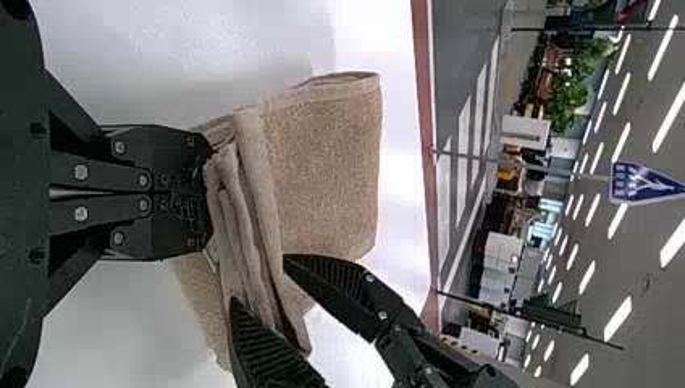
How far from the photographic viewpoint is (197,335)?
24.6 centimetres

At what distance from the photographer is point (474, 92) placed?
459.0cm

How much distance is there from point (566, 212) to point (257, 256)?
914.4cm

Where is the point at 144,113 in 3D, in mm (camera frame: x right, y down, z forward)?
(-104, -41, 182)

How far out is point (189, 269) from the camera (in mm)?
220

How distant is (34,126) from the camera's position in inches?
3.62

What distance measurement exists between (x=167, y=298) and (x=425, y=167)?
336.9 cm

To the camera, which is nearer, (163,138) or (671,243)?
(163,138)

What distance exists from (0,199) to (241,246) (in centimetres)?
11.1

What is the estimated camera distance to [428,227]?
409.1 centimetres

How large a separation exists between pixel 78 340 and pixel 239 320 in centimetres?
8.0

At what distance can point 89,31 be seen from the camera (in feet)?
0.503

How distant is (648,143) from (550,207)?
248.1 cm

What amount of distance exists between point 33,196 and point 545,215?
9.184 m

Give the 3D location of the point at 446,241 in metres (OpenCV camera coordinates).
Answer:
(1.517, 0.718, 5.099)

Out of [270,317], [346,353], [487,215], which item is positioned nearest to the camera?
[270,317]

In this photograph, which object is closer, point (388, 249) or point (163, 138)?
point (163, 138)

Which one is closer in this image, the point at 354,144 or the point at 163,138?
the point at 163,138

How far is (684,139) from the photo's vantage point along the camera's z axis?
15.718 ft

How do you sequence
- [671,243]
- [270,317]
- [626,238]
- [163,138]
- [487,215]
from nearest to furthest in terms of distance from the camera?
[163,138] < [270,317] < [671,243] < [626,238] < [487,215]

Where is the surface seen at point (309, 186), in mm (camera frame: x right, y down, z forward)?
(-24, -4, 251)

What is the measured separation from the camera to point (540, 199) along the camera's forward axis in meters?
8.014

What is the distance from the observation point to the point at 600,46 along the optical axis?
8.772 metres
